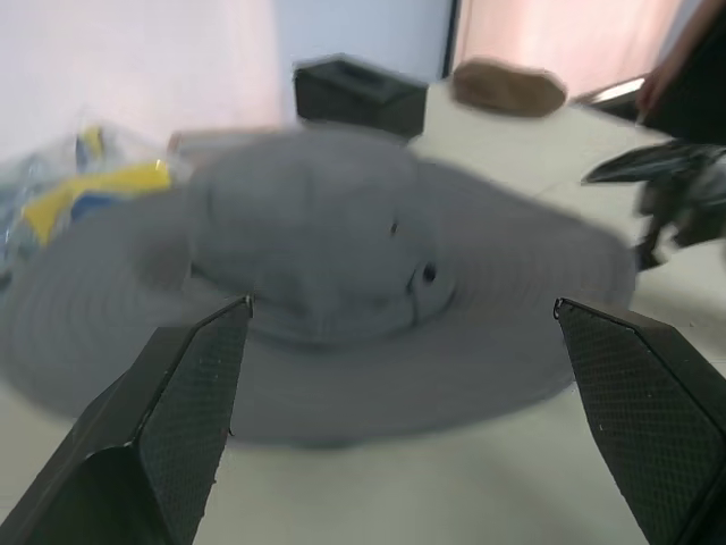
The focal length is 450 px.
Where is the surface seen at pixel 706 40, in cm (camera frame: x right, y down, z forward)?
(65.7, -44.9, 84.6)

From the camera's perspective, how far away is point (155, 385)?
65 millimetres

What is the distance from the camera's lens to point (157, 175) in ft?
1.572

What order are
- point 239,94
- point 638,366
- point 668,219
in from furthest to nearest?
1. point 239,94
2. point 668,219
3. point 638,366

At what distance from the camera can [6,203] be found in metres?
0.385

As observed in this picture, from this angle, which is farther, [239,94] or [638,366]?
[239,94]

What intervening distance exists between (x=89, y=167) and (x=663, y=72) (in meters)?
1.011

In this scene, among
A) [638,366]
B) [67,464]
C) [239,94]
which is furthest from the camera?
[239,94]

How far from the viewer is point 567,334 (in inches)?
4.02

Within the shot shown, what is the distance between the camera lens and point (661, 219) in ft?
0.978

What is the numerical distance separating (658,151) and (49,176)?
1.706 feet

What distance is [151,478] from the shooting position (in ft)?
0.198

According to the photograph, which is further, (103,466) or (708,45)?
(708,45)

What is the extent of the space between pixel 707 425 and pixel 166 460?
0.249 feet

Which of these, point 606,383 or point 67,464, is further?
point 606,383

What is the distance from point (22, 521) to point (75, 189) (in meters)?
0.455

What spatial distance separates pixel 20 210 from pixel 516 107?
0.718 meters

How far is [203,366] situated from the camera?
0.255ft

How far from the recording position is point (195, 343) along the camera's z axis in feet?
0.247

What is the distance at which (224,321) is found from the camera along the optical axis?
89 millimetres

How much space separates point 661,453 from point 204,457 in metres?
0.075

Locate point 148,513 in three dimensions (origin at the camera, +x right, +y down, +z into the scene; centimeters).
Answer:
(-3.0, 3.3, 6.1)

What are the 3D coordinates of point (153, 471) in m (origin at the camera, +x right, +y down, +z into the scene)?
(-0.029, 0.027, 0.061)
